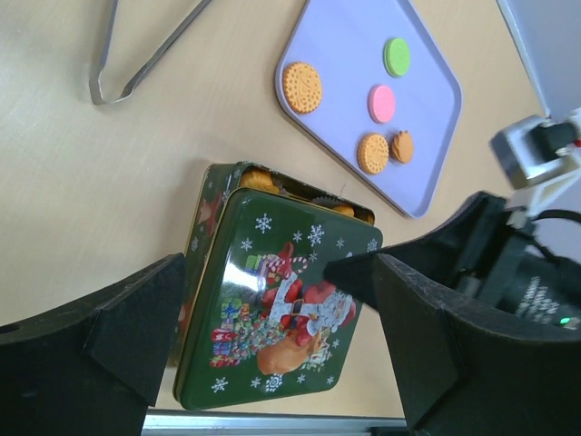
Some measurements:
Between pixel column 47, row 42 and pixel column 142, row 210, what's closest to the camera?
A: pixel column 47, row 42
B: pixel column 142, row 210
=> A: pixel column 47, row 42
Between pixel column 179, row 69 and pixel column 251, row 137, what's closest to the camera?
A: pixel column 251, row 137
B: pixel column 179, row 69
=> B: pixel column 179, row 69
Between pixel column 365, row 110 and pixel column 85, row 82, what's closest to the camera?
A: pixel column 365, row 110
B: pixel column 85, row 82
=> B: pixel column 85, row 82
